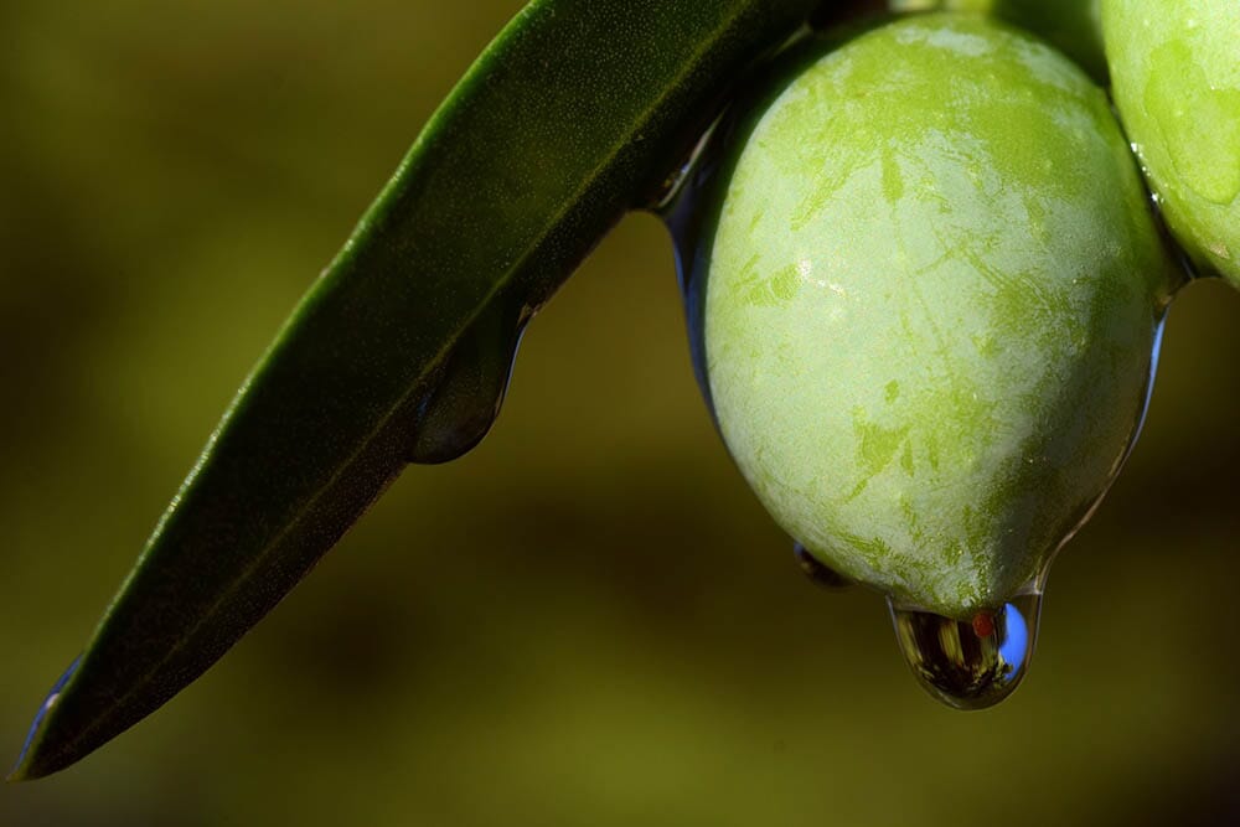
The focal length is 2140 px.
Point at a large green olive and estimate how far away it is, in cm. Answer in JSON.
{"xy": [929, 306], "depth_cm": 6.9}
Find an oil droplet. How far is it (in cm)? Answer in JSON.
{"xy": [469, 386], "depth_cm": 7.4}
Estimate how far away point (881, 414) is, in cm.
6.9
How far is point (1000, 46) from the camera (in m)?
0.075
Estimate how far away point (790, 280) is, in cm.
7.1
